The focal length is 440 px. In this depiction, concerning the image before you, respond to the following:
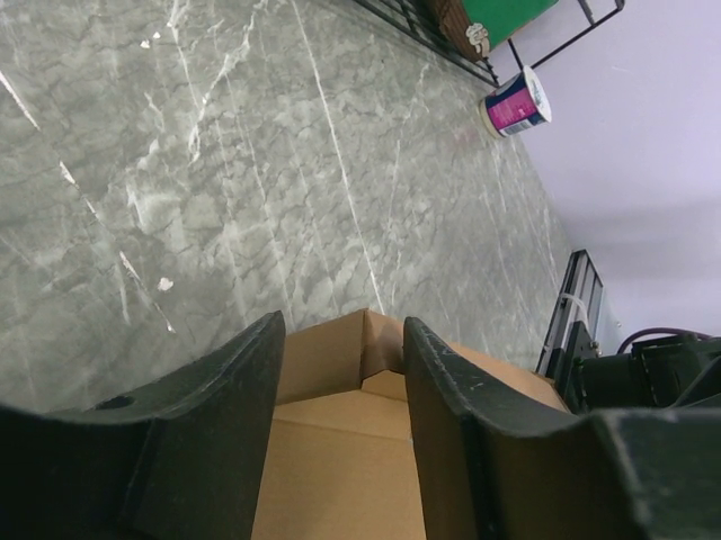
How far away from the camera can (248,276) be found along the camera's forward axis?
0.220m

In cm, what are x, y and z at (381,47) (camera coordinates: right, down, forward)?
(2.0, -20.4, 39.6)

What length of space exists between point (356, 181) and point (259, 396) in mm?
220

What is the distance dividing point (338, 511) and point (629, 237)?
2.131ft

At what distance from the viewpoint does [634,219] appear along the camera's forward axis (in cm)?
66.0

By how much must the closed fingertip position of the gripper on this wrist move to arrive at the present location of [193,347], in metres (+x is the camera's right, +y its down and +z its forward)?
(-0.065, 0.014, 0.039)

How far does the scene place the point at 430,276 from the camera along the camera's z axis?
347mm

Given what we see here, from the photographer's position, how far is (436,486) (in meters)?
0.081

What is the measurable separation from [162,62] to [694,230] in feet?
2.342

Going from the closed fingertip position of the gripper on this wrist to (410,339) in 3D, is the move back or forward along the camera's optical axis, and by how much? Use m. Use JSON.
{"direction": "back", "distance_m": 0.027}

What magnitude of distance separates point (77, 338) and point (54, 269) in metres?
0.026

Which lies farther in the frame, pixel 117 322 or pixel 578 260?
pixel 578 260

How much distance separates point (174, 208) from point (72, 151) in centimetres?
4.4

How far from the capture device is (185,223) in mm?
203

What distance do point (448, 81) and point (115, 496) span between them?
52.0cm

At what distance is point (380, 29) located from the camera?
40.5 centimetres

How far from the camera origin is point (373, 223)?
1.017ft

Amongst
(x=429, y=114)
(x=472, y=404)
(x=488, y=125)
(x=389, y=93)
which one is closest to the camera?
(x=472, y=404)

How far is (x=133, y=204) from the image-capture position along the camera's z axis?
18.7 centimetres

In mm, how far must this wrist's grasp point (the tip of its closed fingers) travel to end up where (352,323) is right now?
6

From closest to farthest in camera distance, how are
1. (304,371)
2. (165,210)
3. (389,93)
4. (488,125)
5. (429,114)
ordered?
(304,371)
(165,210)
(389,93)
(429,114)
(488,125)

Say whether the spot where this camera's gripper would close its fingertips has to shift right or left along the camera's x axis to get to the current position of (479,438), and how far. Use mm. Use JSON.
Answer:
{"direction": "right", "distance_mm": 20}

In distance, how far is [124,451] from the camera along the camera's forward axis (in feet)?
0.165

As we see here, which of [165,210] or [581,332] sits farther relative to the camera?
[581,332]

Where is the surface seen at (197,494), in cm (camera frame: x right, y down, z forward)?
(-2.7, 3.7, 7.3)

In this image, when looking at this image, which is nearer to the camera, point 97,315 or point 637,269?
point 97,315

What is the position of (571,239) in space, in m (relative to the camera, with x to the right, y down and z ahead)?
(0.347, -0.055, 0.716)
